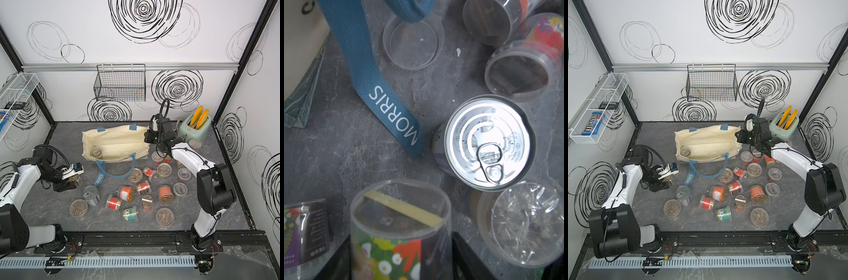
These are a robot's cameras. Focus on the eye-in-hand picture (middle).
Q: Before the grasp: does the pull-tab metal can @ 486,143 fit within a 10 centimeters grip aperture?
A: yep
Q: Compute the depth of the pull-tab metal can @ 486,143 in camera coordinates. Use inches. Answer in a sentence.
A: The pull-tab metal can @ 486,143 is at a depth of 5.3 inches.
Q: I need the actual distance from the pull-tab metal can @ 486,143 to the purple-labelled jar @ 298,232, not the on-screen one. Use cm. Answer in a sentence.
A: The distance of the pull-tab metal can @ 486,143 from the purple-labelled jar @ 298,232 is about 20.5 centimeters.
